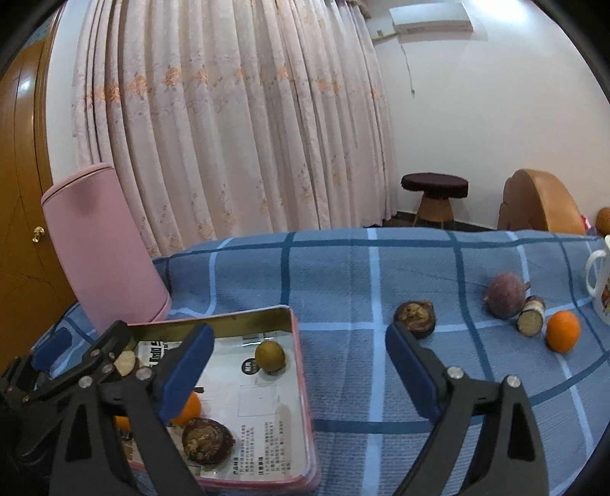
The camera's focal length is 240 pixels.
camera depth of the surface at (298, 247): 11.2 inches.
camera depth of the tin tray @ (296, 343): 6.3 inches.
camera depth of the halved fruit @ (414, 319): 7.5 inches.
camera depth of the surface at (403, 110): 71.9 inches.
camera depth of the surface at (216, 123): 35.7 inches.
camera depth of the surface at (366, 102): 64.1 inches.
